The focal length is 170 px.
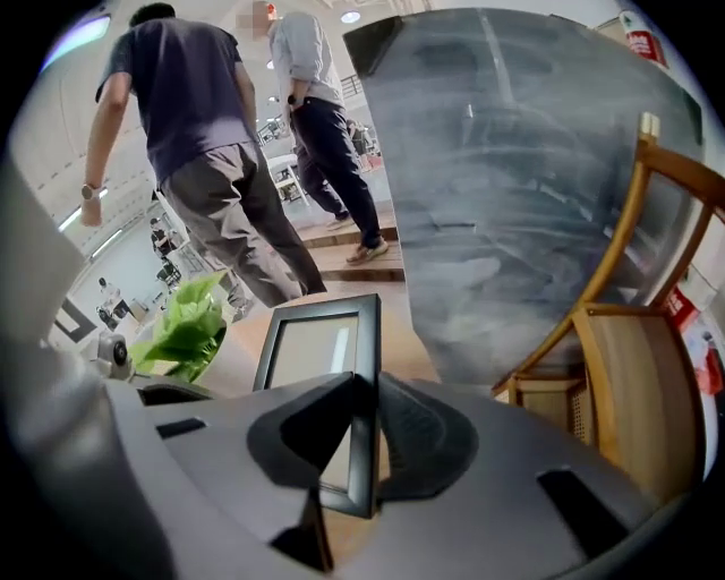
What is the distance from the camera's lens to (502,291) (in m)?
0.235

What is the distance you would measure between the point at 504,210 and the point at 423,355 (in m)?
0.206

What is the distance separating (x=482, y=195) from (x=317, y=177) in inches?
44.83

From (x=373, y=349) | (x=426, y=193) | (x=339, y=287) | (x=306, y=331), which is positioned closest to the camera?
(x=373, y=349)

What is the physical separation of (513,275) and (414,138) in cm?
23.1

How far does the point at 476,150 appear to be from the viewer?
0.430 feet

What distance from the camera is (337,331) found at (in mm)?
132

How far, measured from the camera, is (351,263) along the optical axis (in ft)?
3.760

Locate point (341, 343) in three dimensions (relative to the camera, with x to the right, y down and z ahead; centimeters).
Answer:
(-1.8, 4.2, 12.7)

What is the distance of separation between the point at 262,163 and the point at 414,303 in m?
0.685

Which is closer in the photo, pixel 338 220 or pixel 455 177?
pixel 455 177

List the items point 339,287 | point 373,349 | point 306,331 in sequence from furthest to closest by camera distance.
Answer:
point 339,287 → point 306,331 → point 373,349

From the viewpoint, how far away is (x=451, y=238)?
0.212 metres

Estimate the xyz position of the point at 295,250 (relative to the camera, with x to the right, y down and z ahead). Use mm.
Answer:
(-320, -178, 743)

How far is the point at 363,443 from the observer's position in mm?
93

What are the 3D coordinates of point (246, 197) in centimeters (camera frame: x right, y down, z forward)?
(-42.6, -33.1, 50.0)

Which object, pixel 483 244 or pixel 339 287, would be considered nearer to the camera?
pixel 483 244

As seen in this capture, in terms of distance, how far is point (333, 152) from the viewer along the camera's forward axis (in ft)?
2.223

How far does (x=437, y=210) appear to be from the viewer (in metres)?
0.193

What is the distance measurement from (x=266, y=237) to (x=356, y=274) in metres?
0.605

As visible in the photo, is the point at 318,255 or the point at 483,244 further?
the point at 318,255

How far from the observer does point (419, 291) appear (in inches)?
11.76

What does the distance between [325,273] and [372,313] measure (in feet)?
3.717
